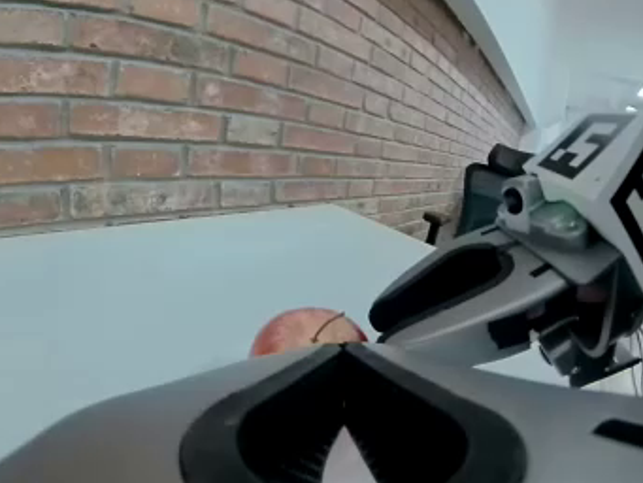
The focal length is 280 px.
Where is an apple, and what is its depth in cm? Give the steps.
Location: (296, 327)
Opposite edges: (256, 335), (351, 321)
Size in the image = sqrt((351 - 256)^2 + (335 - 321)^2) = 96 px
Physical size ≈ 5.7 cm
Distance from the camera = focal length * physical size / size in the image = 280 * 5.7 / 96 = 16.6 cm
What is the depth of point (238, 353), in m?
0.222
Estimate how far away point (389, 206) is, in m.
0.961
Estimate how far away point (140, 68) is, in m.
0.323
